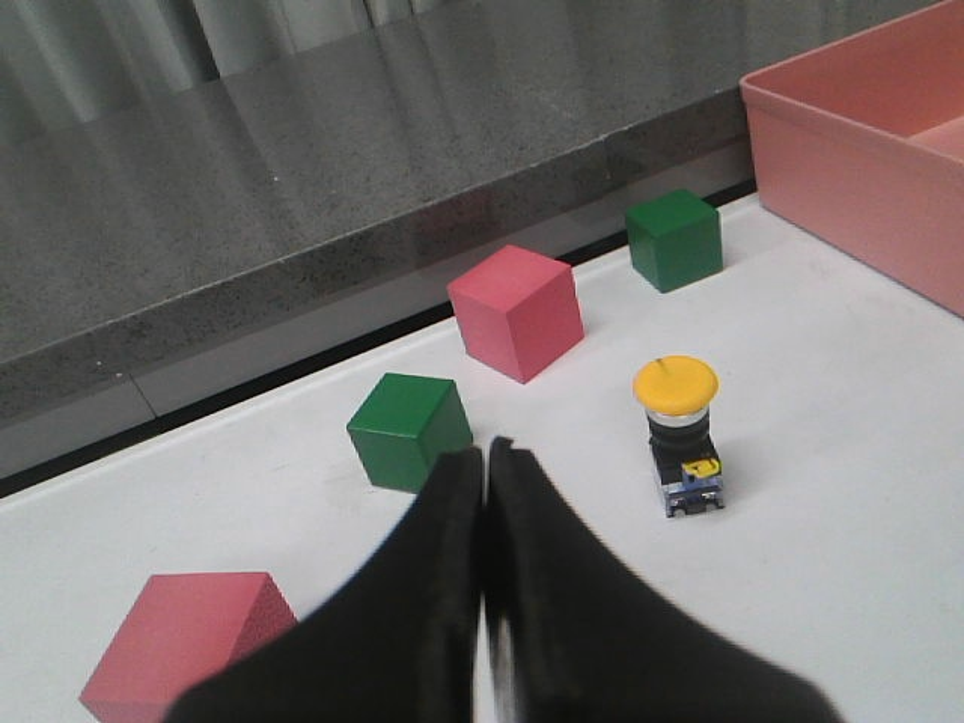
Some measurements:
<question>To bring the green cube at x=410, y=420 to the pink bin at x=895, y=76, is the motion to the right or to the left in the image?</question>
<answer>right</answer>
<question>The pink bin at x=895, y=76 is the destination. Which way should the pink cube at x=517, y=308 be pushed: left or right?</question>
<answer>right</answer>
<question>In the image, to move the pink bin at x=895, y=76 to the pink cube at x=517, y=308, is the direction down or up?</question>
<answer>down</answer>
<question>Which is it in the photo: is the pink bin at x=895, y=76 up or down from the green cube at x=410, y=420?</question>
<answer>up</answer>
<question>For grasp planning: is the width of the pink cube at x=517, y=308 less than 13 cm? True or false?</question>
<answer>True</answer>
